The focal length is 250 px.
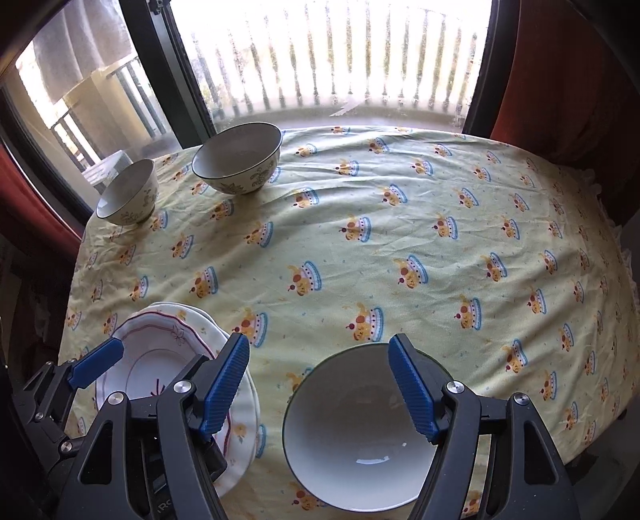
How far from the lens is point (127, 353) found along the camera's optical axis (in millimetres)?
198

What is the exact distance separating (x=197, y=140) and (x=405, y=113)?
1.803 ft

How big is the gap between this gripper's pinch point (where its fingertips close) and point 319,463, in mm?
94

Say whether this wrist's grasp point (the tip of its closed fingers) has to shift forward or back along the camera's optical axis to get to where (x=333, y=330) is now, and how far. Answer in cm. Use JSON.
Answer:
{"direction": "forward", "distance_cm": 10.7}

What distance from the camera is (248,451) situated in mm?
154

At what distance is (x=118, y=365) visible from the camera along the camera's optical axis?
19.1cm

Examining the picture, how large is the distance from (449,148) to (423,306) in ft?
1.009

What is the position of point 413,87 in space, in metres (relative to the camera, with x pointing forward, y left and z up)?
(0.448, -0.238, 0.467)

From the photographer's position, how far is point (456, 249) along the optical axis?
265 millimetres

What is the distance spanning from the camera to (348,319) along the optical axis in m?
0.240

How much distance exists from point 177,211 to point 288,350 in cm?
27.4

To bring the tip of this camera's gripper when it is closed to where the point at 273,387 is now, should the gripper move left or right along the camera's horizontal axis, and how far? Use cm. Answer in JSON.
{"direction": "left", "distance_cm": 4.4}

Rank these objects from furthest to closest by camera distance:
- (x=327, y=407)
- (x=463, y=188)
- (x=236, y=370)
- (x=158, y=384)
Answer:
(x=463, y=188) > (x=158, y=384) > (x=327, y=407) > (x=236, y=370)

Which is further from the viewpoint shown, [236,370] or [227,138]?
[227,138]

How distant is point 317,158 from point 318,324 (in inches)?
9.97

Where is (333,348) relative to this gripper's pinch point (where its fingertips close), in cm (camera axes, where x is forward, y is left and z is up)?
(10.0, -1.4, -3.5)

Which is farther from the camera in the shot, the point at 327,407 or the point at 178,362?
the point at 178,362

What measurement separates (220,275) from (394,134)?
1.186ft

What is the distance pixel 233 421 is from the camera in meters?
0.165

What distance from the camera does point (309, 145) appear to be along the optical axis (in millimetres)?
366

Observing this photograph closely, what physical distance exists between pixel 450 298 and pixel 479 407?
0.200 meters

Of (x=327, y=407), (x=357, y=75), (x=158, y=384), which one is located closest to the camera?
(x=327, y=407)

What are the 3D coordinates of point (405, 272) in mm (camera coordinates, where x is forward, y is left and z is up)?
(257, -94, 2)

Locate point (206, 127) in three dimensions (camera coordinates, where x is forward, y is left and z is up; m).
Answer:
(0.534, 0.302, 0.398)

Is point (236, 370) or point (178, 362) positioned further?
point (178, 362)

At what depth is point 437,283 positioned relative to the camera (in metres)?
0.248

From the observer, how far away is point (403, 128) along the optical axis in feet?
1.244
